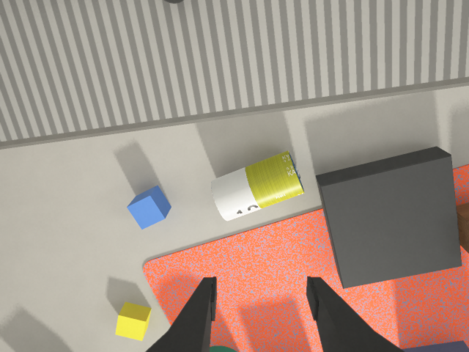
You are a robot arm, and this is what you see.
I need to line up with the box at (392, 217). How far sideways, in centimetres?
10.2 centimetres to the right
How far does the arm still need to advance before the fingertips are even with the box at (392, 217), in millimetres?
around 109 millimetres
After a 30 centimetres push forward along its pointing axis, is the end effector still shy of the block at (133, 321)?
no
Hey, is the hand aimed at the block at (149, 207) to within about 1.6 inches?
no
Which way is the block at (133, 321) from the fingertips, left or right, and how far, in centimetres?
10.1 centimetres to the left
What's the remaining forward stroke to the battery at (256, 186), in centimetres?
around 10.6 centimetres
